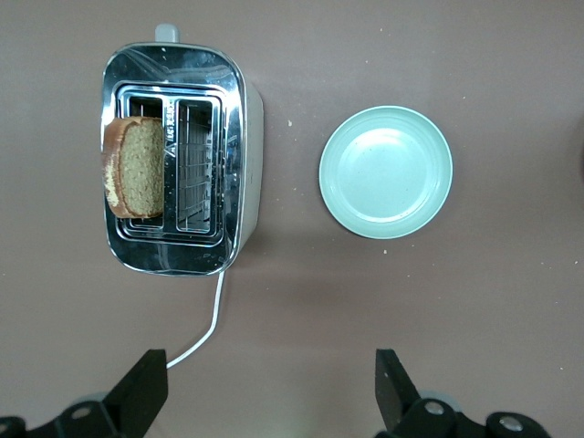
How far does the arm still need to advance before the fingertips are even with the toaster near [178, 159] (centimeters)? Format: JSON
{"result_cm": 22.1}
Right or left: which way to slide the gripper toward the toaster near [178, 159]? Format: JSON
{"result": "left"}
